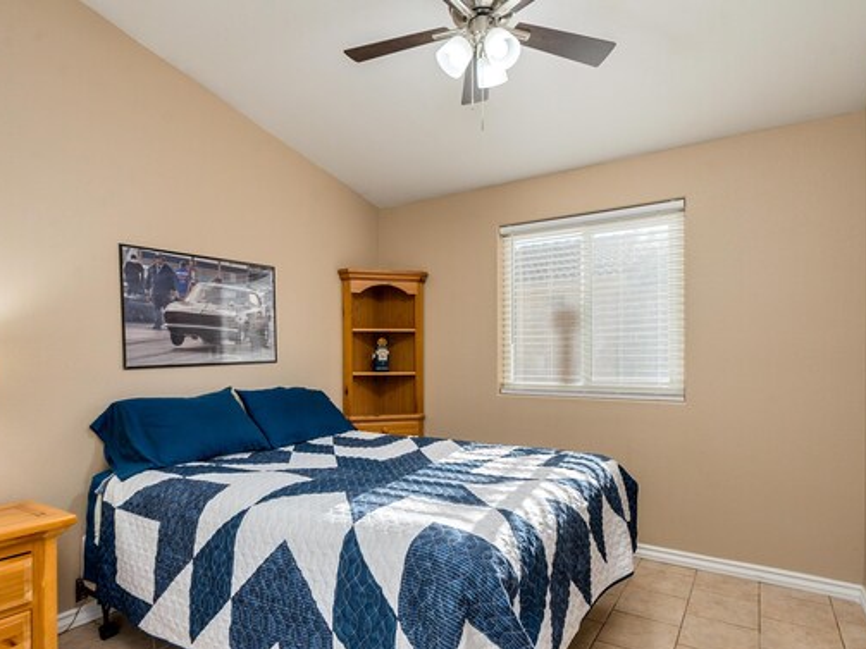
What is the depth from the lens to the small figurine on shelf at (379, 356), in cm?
409.4
